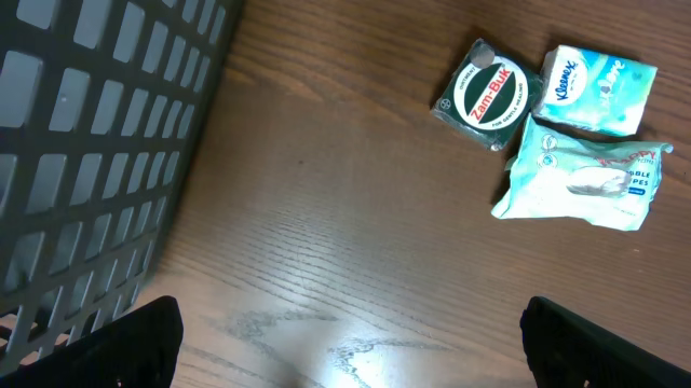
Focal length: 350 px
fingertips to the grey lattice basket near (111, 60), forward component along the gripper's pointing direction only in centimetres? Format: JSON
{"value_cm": 9.3}
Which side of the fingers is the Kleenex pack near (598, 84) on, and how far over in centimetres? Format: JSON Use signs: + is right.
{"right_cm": 18.6}
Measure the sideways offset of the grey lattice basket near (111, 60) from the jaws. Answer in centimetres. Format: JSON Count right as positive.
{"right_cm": -10.4}
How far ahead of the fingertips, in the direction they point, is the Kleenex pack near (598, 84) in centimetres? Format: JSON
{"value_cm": 19.7}
